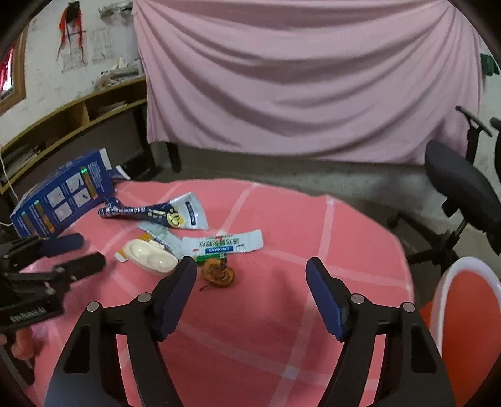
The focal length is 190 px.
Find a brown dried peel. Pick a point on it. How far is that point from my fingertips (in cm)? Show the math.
Where the fingertips would meet: pixel (250, 262), depth ≈ 12.9 cm
Brown dried peel: pixel (218, 272), depth ≈ 15.6 cm
Forward = object depth - fingertip depth = 15.6 - 12.9 = 2.7 cm
Right of the fingertips ≈ -2.7 cm
Down from the fingertips ≈ 1.8 cm
Distance = sqrt(forward^2 + right^2 + down^2) = sqrt(2.7^2 + (-2.7)^2 + 1.8^2) = 4.2 cm
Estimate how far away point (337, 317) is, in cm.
6.4
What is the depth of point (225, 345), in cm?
10.6
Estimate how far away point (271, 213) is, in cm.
21.6
